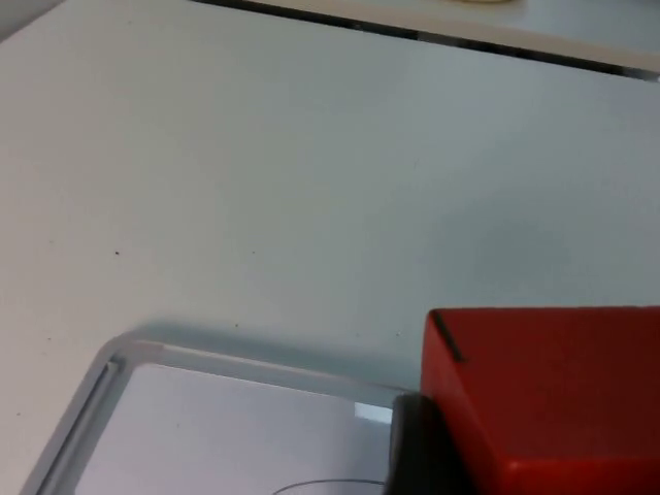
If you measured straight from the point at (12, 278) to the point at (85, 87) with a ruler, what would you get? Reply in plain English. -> Roughly 21.8 centimetres in a straight line.
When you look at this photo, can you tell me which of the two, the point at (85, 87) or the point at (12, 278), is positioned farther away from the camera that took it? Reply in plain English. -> The point at (85, 87) is further.
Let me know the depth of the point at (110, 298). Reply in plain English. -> The point at (110, 298) sits about 31.5 centimetres away.
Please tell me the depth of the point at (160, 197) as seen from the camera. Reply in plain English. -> It's 38.4 centimetres away.
